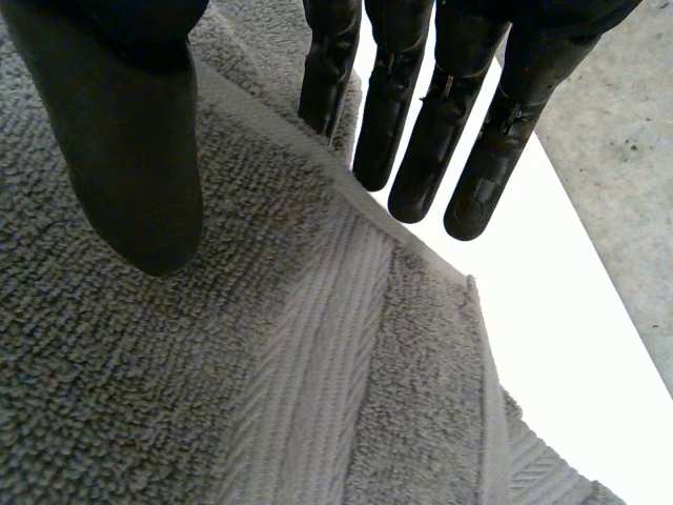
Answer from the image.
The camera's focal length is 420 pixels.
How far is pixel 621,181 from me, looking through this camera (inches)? 17.6 inches
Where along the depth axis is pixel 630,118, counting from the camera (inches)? 17.1 inches
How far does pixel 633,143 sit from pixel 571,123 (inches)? 2.6 inches
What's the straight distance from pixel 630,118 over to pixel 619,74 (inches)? 1.9 inches
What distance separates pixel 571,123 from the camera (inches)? 18.6 inches
